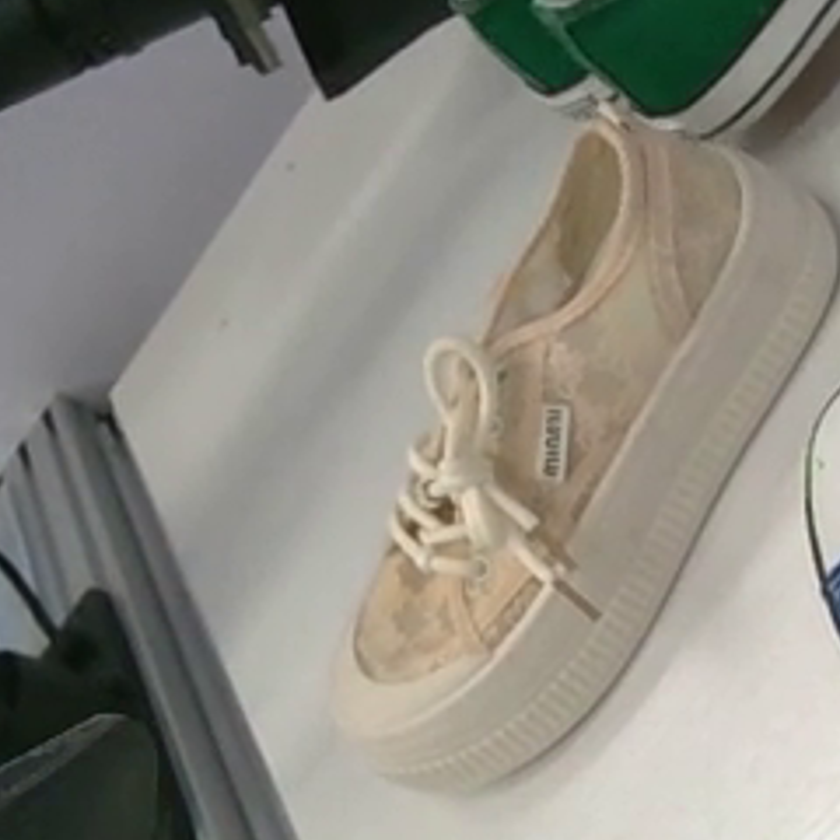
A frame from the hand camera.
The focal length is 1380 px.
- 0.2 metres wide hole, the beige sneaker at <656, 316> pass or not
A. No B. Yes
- B
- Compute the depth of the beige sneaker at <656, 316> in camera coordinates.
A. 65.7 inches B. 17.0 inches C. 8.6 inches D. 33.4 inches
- B
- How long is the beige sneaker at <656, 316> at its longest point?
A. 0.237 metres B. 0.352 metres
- A
